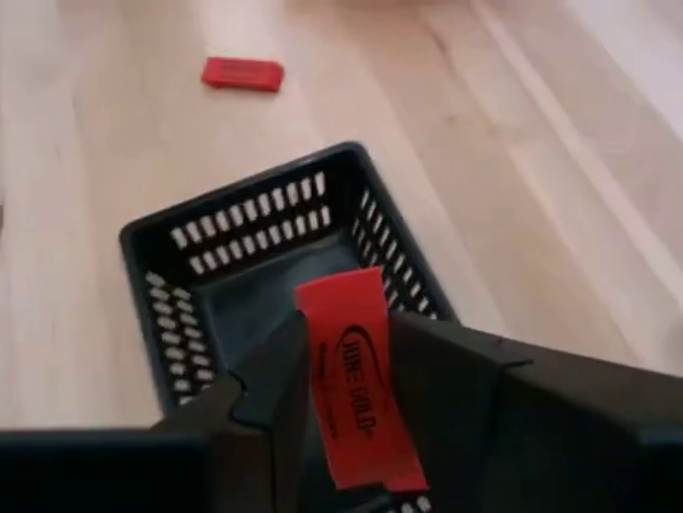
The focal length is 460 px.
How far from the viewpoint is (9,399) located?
0.21 meters

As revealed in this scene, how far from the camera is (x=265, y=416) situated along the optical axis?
0.06 metres

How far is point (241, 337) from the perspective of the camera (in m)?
0.22

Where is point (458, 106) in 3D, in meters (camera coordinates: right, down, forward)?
(0.070, -0.090, 0.281)

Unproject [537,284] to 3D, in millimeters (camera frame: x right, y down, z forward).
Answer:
(96, 14, 236)

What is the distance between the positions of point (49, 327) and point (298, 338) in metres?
0.20

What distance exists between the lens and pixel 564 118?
276 millimetres

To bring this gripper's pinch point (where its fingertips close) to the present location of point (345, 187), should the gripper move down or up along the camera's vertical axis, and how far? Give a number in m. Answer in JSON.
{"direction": "up", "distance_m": 0.050}

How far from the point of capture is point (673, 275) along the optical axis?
0.779 ft

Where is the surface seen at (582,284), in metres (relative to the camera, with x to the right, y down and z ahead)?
(0.118, 0.014, 0.236)

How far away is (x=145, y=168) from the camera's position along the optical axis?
0.866 feet

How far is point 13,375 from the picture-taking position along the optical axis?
0.707 ft

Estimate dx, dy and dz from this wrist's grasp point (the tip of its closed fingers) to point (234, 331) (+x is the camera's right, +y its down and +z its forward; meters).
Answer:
(-0.056, 0.018, 0.114)

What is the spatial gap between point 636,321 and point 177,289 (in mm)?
219

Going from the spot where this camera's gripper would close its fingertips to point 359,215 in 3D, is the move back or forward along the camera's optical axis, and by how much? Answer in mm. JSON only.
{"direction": "forward", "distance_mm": 109}

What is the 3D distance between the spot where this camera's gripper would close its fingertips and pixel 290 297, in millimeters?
124

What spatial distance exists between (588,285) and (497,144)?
0.299 ft

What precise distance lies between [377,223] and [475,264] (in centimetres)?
6.6

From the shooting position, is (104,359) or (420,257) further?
(104,359)

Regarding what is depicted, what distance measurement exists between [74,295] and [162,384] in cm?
10.4

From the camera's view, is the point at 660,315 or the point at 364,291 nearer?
the point at 364,291

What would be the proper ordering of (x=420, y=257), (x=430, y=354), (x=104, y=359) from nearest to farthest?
1. (x=430, y=354)
2. (x=420, y=257)
3. (x=104, y=359)

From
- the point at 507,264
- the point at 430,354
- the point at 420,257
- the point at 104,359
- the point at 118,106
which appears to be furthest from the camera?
the point at 118,106

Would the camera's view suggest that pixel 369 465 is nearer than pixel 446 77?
Yes

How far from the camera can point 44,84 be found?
0.956ft

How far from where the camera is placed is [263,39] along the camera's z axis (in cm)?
30.5

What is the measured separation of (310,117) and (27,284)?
184 millimetres
